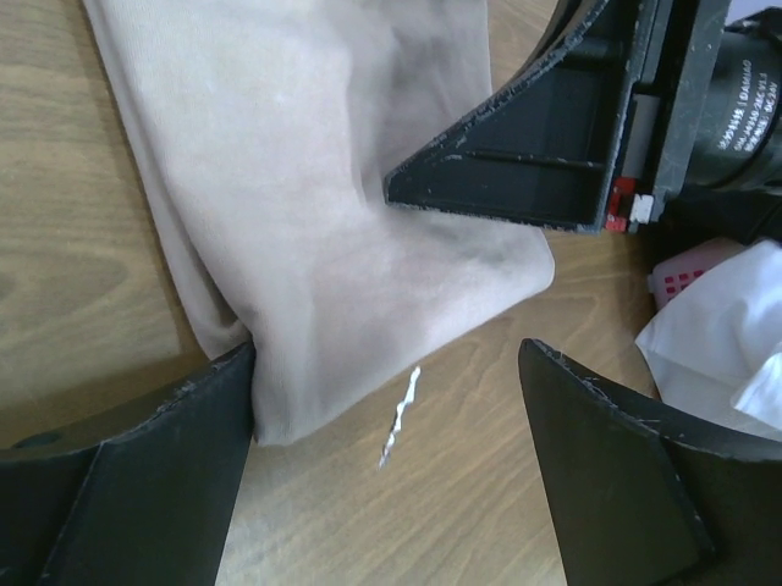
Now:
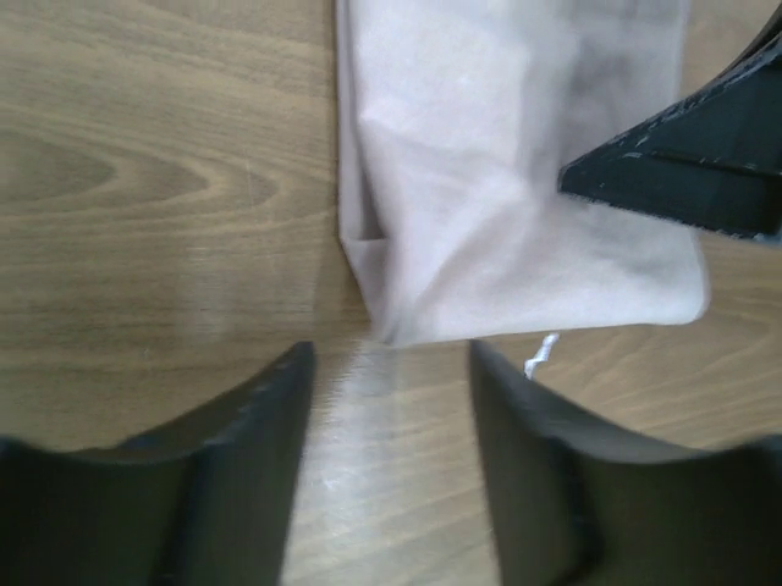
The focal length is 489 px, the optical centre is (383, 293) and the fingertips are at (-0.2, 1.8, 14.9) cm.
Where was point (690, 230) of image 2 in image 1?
[521, 224]
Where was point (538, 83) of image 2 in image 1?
[359, 86]
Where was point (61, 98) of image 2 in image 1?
out of view
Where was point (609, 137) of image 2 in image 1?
[430, 138]
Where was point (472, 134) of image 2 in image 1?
[304, 160]
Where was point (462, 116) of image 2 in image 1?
[288, 141]
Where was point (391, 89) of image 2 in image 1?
[197, 128]
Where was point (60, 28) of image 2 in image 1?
out of view
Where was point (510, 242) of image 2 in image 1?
[378, 272]
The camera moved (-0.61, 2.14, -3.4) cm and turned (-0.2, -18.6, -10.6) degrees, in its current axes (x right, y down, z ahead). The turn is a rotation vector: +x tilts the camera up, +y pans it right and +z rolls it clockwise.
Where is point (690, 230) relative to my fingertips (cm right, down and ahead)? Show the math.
Same point in image 1: (521, 224)
Lens distortion: too large to triangulate
Depth ≈ 26.6 cm
Right of the camera ≈ 17.2 cm
Down from the camera ≈ -3.5 cm
From the fingertips = (right, down, depth) − fingertips = (17.2, -3.5, 26.6) − (-0.2, 1.8, 14.9) = (17.4, -5.3, 11.7) cm
Between the fingers? no
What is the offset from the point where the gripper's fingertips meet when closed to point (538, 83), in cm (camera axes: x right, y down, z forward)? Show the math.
Same point in image 1: (359, 86)
Lens distortion: too large to triangulate
Depth ≈ 22.9 cm
Right of the camera ≈ 7.4 cm
Down from the camera ≈ -10.0 cm
From the fingertips = (right, down, depth) − fingertips = (7.4, -10.0, 22.9) − (-0.2, 1.8, 14.9) = (7.6, -11.8, 8.0) cm
Between the fingers? no
